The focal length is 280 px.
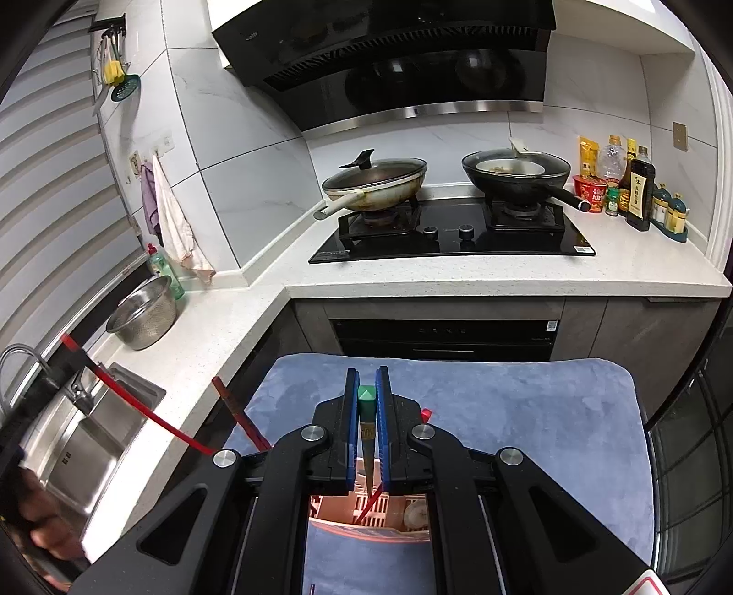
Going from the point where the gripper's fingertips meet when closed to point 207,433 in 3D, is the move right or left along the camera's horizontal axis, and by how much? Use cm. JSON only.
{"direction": "left", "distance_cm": 32.3}

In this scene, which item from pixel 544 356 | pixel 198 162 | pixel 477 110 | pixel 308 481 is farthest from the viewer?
pixel 477 110

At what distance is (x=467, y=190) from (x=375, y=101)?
0.464 m

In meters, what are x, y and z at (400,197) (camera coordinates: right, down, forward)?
(0.086, -0.302, 0.735)

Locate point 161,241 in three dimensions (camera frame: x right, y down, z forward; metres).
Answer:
(-0.637, -0.205, 0.688)

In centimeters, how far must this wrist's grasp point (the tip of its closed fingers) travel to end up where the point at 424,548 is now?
28.7

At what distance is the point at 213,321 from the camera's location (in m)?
0.652

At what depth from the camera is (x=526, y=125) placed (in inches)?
29.08

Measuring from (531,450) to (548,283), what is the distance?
13.61 inches

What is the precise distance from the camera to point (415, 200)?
35.31 inches

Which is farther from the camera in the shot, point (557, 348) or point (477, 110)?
point (477, 110)

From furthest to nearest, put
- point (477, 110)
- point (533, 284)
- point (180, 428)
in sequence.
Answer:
point (477, 110), point (533, 284), point (180, 428)

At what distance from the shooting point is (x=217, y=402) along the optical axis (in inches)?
19.31

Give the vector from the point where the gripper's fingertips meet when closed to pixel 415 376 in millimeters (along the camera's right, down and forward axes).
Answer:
(78, 80, 334)

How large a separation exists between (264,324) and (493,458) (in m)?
0.634

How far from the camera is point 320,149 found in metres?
1.025

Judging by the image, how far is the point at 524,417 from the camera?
0.348 meters

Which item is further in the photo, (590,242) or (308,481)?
(590,242)

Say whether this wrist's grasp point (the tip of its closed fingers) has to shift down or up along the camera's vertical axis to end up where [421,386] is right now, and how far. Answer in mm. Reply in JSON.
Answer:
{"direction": "down", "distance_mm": 92}

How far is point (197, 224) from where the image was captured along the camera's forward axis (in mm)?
673

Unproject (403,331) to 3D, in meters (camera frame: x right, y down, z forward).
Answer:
(0.088, 0.061, 0.717)

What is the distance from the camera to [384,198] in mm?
721

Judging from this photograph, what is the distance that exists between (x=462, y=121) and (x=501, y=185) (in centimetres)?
40.5

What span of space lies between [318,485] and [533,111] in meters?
1.140

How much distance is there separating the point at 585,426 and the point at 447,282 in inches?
15.38

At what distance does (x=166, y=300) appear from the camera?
0.662 metres

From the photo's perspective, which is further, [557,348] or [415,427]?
[557,348]
